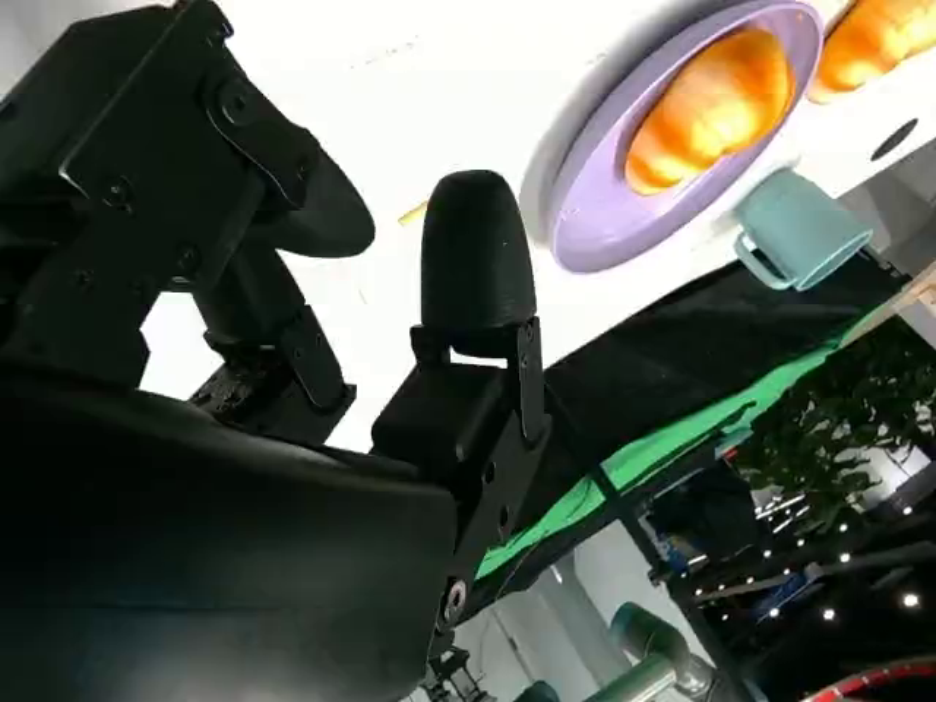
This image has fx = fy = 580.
<question>Before the grasp: does the mug located at 805,233 fit within a 0.2m grip aperture?</question>
<answer>Yes</answer>
